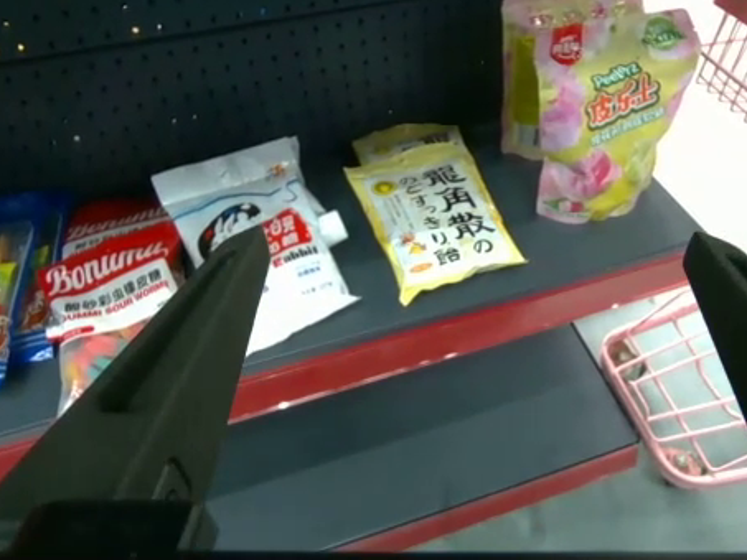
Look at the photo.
the snack bags @ (431, 206) span across ... 127 mm
viewer distance to the snack bags @ (431, 206) ... 561 mm
